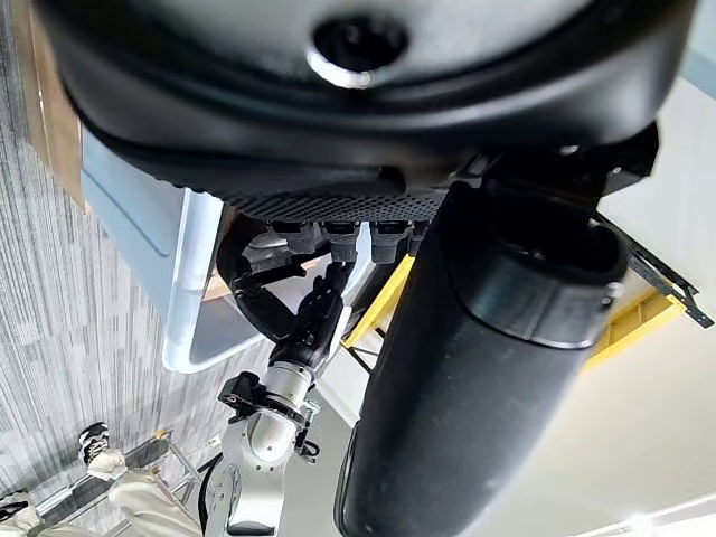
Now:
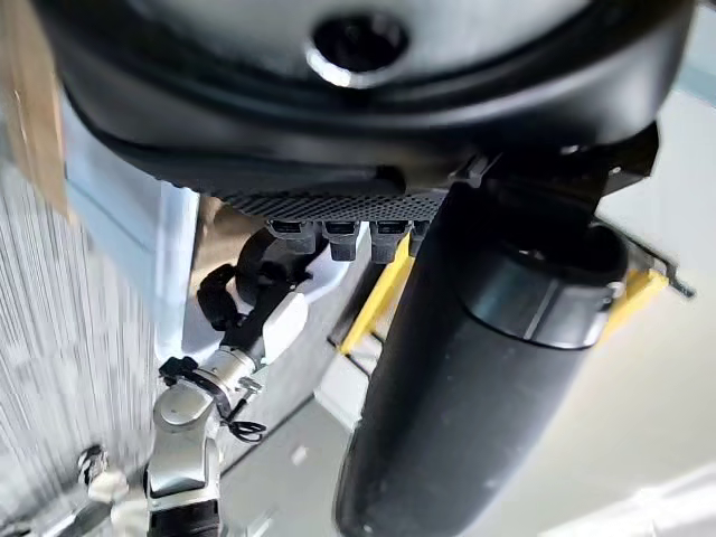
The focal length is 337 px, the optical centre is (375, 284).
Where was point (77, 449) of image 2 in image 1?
[80, 427]
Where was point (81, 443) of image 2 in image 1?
[83, 422]
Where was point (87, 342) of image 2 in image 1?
[97, 325]
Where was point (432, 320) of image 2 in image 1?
on the gripper
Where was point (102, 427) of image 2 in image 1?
[105, 408]
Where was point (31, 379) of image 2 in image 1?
[39, 358]
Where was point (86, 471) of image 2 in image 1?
[86, 448]
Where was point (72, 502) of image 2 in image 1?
[70, 477]
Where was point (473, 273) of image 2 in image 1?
on the gripper
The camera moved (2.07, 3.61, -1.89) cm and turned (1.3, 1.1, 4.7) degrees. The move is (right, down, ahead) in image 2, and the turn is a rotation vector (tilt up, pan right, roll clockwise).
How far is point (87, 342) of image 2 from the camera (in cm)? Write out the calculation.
In image 1: (97, 325)
Lens distortion: small
With the camera's turn undone = (97, 325) rotated by (-1.3, -1.1, -4.7) degrees = (90, 357)
Shift in y = 357 - 342 = 15 px
Pixels from centre = 357 - 284 = 73 px
Depth = (focal length × move down - pixels from centre × move ahead) / shift = (337 × 3.61 - 73 × (-1.89)) / 15 = (1216.57 - (-137.97)) / 15 = 1354.54 / 15 = 90.3 cm
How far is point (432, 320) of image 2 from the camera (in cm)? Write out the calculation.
In image 1: it moves with the camera, so can't triangulate
Estimated depth ≈ 7.0 cm
